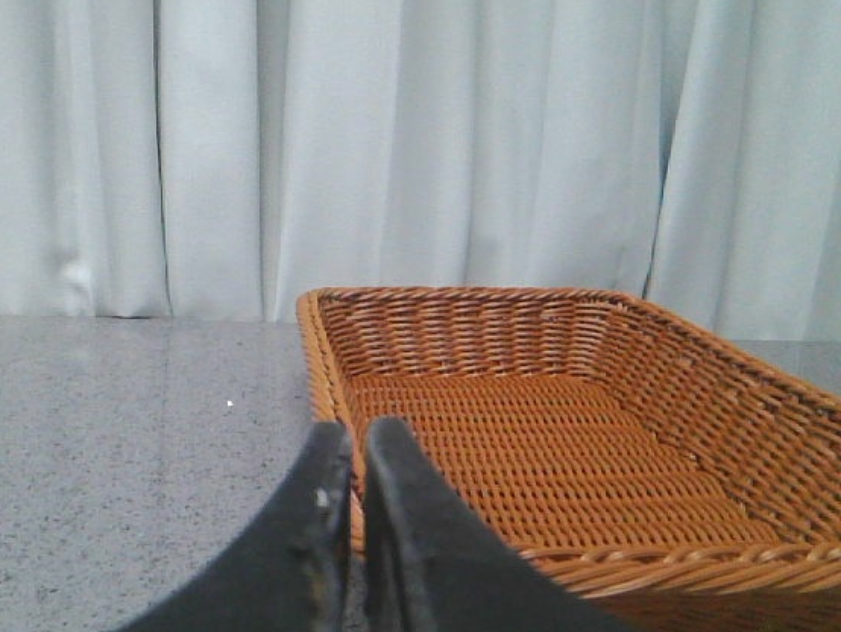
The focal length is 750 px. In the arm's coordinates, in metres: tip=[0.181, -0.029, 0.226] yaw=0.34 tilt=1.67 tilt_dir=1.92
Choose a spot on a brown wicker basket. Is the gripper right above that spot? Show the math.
Brown wicker basket: at (644, 459)
Where the gripper would land: below the image
Offset right in the image ≈ 0.169 m
Offset up in the image ≈ 0.258 m
Image right, in the arm's axes = (cos(yaw), sin(yaw)) = (cos(0.34), sin(0.34)) = (0.943, 0.333)
Image up, in the arm's axes = (-sin(yaw), cos(yaw)) = (-0.333, 0.943)
Move = offset right × image right + offset up × image up = 0.169 × (0.943, 0.333) + 0.258 × (-0.333, 0.943) = (0.073, 0.300) m
Target = tip + move = (0.181, -0.029) + (0.073, 0.300) = (0.254, 0.271) m
Length of the move = √(0.073² + 0.300²) = 0.309 m
Lined up (within 0.02 m)? 0.309 ≥ 0.02, so no
